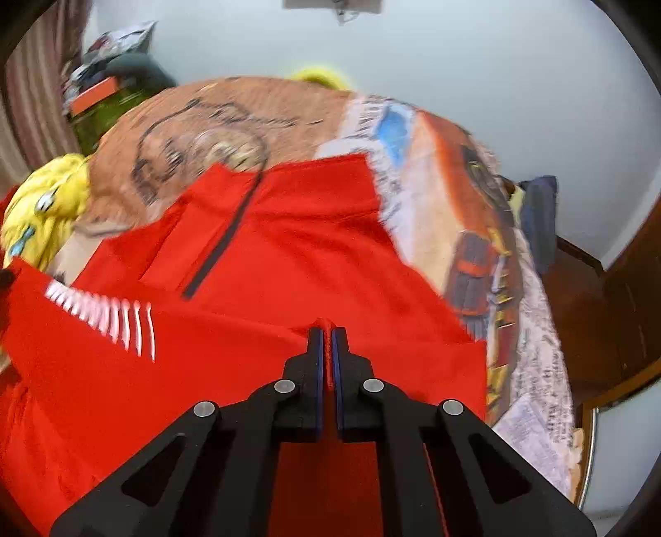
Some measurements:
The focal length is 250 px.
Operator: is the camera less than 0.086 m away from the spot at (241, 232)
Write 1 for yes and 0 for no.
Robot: 0
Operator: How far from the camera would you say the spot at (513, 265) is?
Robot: 0.271 m or so.
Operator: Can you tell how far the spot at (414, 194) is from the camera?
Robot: 0.270 m.
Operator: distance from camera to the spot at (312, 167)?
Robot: The camera is 0.223 m from the spot at (312, 167).
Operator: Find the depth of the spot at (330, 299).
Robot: 0.176 m, roughly.
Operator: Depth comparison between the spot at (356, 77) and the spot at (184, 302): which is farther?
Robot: The spot at (356, 77), by depth.
